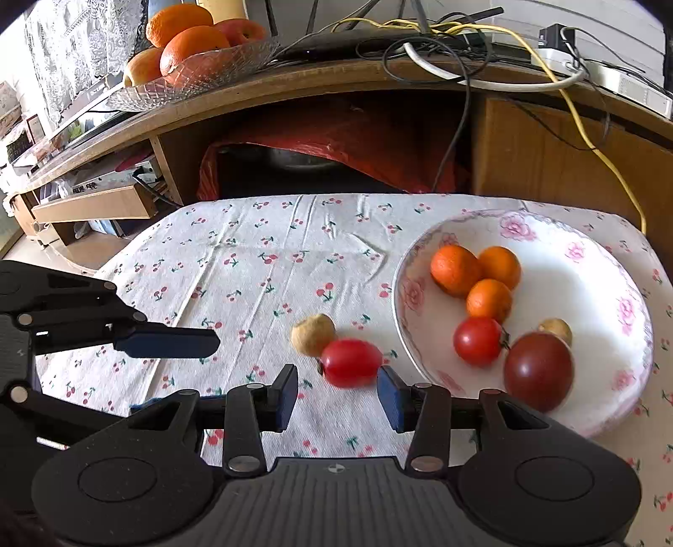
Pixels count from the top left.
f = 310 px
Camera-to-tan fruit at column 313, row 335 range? 18.8cm
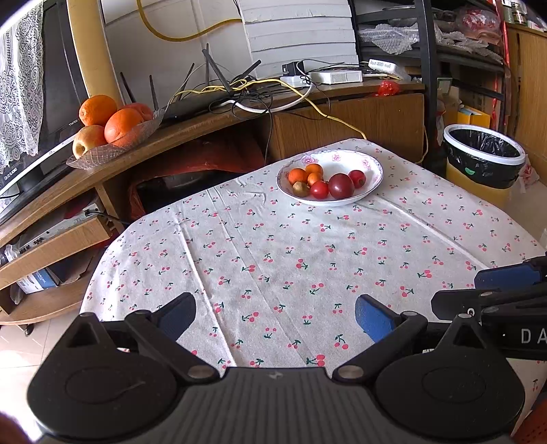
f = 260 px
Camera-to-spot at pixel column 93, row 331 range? 6.8cm
